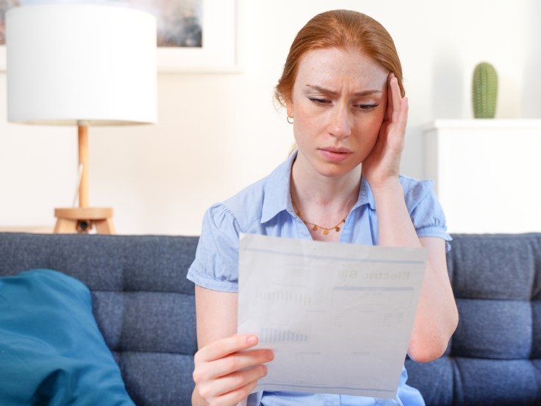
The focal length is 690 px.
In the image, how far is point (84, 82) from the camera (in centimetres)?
229

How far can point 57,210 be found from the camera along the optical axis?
2.45 metres

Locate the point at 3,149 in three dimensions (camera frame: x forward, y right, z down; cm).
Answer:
(307, -118, -24)

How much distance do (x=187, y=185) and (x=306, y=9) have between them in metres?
0.94

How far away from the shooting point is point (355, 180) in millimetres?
1431

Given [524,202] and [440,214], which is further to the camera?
[524,202]

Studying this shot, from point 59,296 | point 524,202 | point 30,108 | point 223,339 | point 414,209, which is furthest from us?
point 524,202

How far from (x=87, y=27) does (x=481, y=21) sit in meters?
1.75

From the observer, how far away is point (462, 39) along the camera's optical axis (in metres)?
3.09

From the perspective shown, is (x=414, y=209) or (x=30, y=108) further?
(x=30, y=108)

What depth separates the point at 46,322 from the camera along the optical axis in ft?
5.29

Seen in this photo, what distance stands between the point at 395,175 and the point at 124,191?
1984 mm

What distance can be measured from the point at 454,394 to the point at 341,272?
101 cm

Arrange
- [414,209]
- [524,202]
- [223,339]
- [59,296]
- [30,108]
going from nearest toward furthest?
[223,339]
[414,209]
[59,296]
[30,108]
[524,202]

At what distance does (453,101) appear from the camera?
3097 millimetres

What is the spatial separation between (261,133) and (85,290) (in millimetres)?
1485

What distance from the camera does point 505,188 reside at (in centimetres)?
285

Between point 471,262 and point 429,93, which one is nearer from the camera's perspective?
point 471,262

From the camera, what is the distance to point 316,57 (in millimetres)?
1275

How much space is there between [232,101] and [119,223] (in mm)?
743

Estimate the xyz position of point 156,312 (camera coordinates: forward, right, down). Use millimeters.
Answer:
(1798, -295, 283)

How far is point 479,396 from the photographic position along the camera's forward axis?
69.6 inches

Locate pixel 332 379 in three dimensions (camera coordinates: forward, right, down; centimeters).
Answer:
(105, 9, 27)
